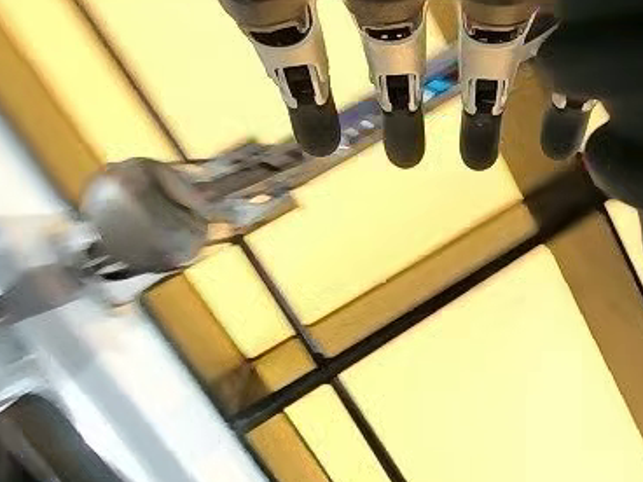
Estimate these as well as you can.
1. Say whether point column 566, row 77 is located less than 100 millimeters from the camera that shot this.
yes
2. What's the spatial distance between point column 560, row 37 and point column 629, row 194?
about 20 millimeters
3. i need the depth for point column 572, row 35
about 58 millimeters
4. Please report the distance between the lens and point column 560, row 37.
about 60 millimeters
